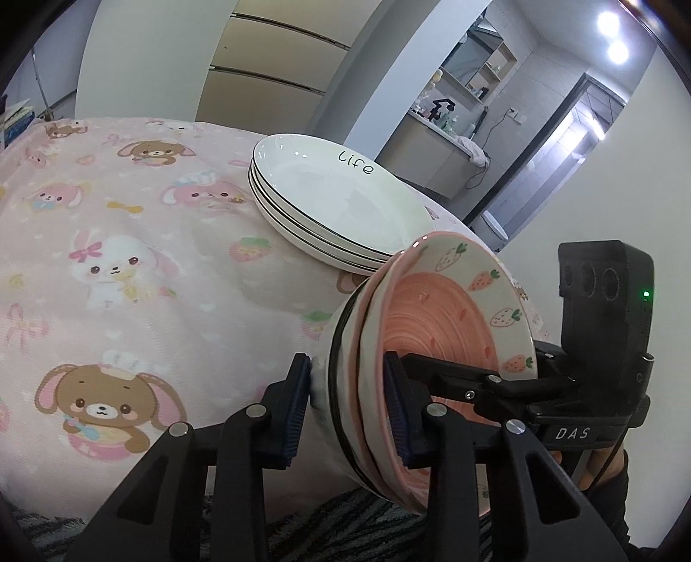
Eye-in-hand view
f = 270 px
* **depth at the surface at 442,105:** 58.2 inches
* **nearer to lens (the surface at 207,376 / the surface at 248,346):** The surface at 207,376
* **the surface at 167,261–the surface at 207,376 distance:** 3.4 inches
